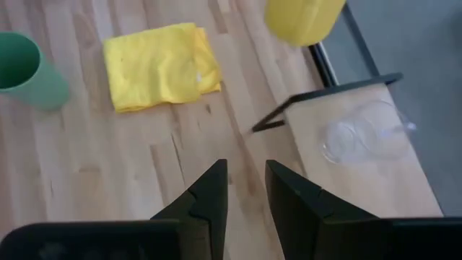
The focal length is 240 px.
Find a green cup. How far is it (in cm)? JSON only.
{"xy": [32, 82], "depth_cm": 31.6}
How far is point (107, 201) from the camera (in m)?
0.402
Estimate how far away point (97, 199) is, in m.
0.400
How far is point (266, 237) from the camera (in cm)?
43.9
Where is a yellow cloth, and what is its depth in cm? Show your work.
Pixel: (162, 67)
Opposite edges: (108, 75), (214, 57)
Apparent size = √((214 − 108)² + (75 − 57)²) = 108 px
Actual size ≈ 21.1 cm
Distance = focal length × actual size ÷ apparent size = 240 × 21.1 ÷ 108 = 46.9 cm
